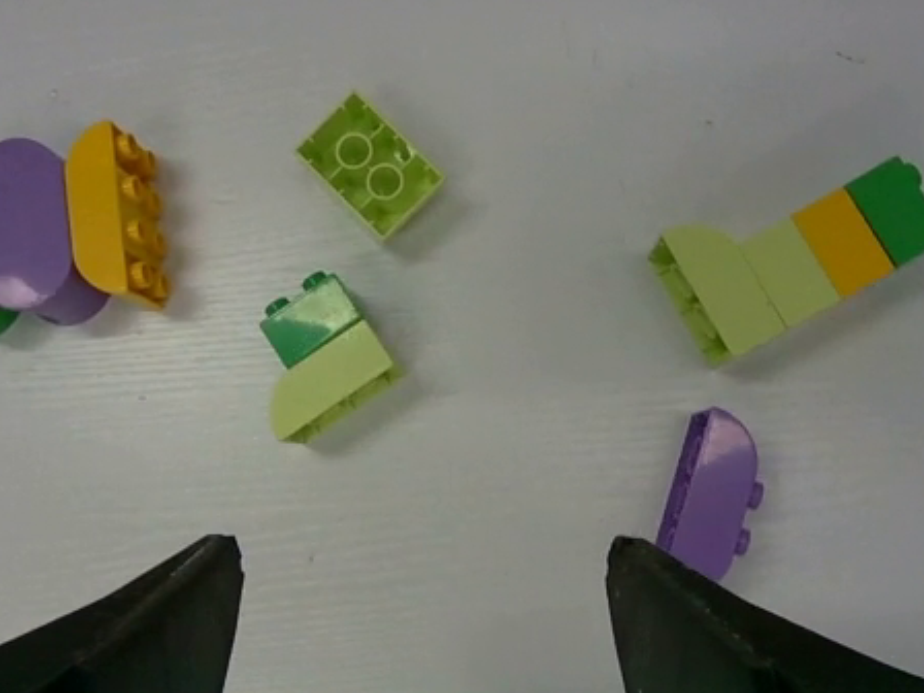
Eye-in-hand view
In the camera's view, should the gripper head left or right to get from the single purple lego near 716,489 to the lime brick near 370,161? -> Left.
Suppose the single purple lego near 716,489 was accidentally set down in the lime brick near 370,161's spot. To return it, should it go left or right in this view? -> Right.
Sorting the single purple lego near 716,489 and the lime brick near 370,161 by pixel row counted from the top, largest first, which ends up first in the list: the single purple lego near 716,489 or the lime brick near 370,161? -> The single purple lego.
